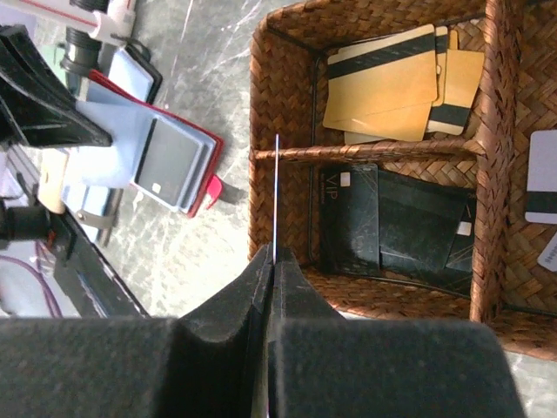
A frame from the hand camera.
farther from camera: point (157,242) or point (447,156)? Point (157,242)
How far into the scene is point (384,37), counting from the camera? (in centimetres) 28.0 centimeters
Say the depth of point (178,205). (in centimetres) 41.1 centimeters
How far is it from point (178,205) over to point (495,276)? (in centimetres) 30.9 centimeters
